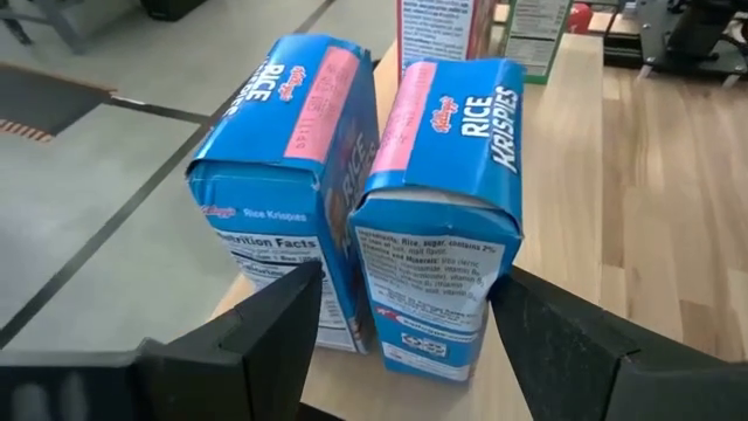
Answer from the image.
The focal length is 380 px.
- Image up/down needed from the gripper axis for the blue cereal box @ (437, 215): Up
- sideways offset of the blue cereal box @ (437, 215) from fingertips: 4mm right
